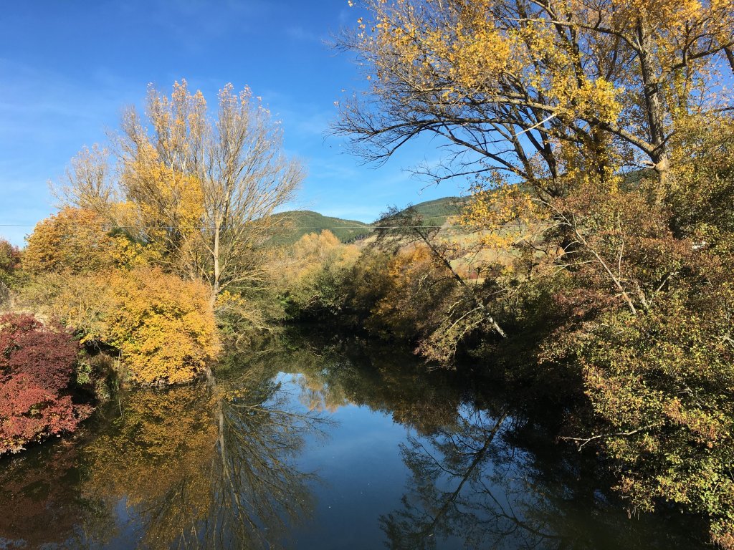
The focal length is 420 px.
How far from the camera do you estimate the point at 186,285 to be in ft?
60.8

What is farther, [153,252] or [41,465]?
[153,252]

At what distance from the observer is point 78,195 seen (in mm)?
25219

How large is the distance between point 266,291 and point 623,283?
2393 centimetres

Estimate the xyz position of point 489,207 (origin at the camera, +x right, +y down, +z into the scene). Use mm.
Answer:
(3109, -1723, 10578)

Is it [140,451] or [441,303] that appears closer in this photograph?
[140,451]

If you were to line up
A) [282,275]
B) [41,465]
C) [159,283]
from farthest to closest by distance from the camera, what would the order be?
1. [282,275]
2. [159,283]
3. [41,465]

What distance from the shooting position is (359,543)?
7203 millimetres

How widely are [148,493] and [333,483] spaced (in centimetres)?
392

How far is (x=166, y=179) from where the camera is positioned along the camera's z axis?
74.7 ft

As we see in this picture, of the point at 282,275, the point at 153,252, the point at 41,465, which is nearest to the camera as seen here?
the point at 41,465

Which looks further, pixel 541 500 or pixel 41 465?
pixel 41 465

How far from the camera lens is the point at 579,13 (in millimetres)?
10891

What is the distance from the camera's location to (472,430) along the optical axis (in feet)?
42.1

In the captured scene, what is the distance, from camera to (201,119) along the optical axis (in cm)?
2334

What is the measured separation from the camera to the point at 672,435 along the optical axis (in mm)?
6012

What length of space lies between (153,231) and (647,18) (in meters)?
22.9

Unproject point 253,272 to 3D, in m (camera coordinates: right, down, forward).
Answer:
(-6.53, -0.14, 23.89)

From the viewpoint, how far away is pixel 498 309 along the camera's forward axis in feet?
57.5

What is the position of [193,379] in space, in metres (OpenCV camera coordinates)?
(-7.95, 4.81, 19.03)

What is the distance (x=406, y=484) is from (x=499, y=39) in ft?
33.5

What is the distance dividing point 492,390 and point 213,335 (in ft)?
39.9

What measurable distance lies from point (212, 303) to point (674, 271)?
19.3 meters
